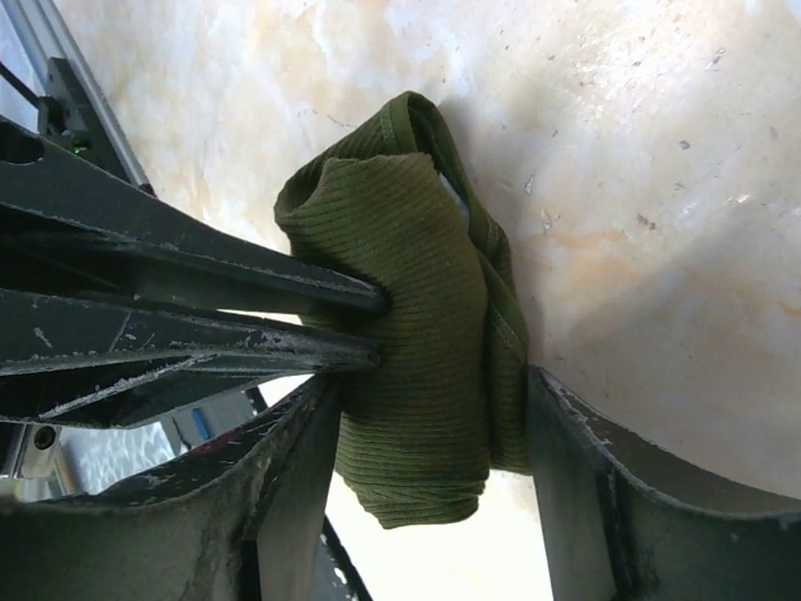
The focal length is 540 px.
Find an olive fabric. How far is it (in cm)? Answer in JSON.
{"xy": [383, 219], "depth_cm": 12.7}
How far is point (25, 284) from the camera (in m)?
0.119
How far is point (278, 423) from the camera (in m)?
0.099
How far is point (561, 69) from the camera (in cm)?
13.1
